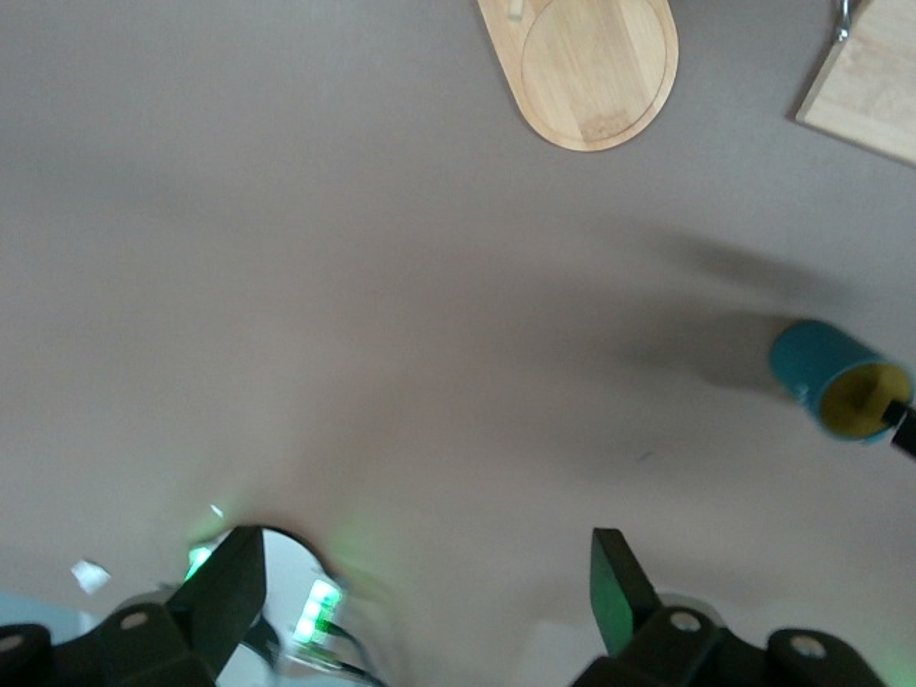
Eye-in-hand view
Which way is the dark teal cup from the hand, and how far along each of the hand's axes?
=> 0.324 metres to the right, 0.014 metres up, 0.302 metres forward.
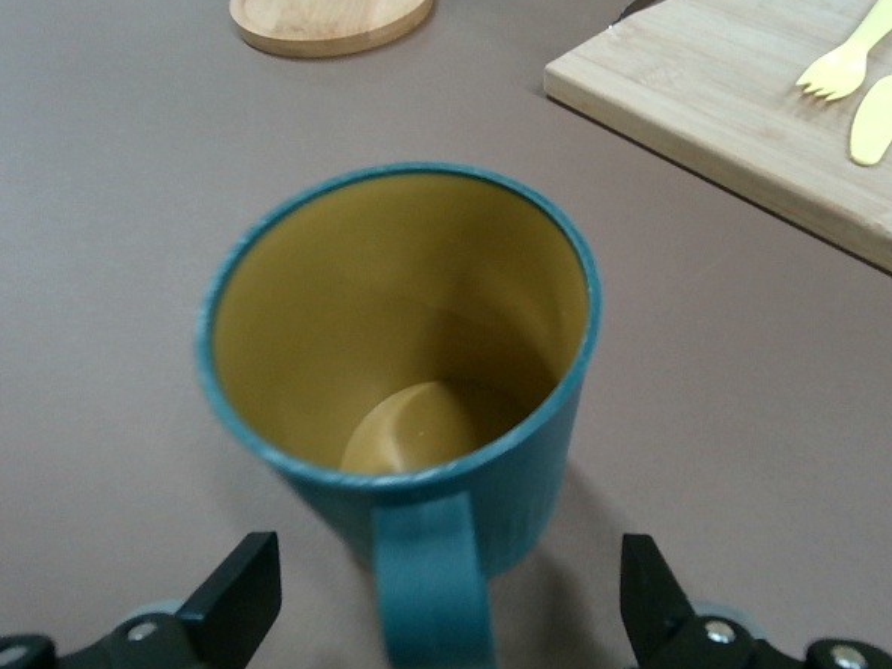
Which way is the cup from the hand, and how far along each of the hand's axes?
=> 0.018 metres to the left, 0.066 metres up, 0.028 metres forward.
